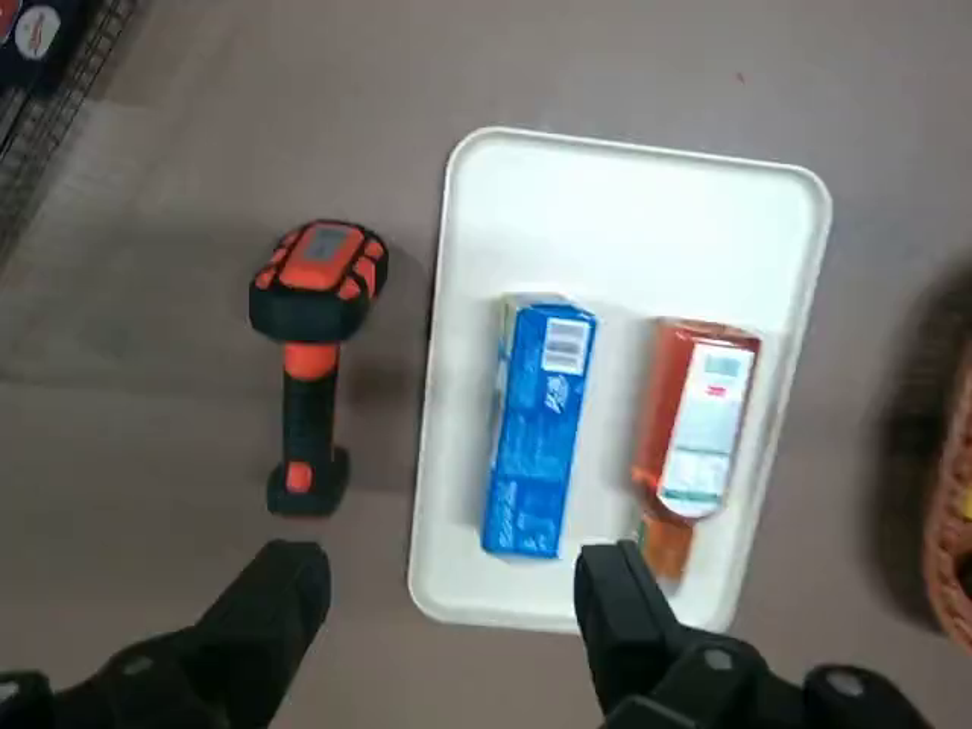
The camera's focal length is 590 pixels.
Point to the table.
(x=196, y=503)
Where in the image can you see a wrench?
Not visible.
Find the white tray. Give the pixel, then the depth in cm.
(x=609, y=190), 40.5 centimeters
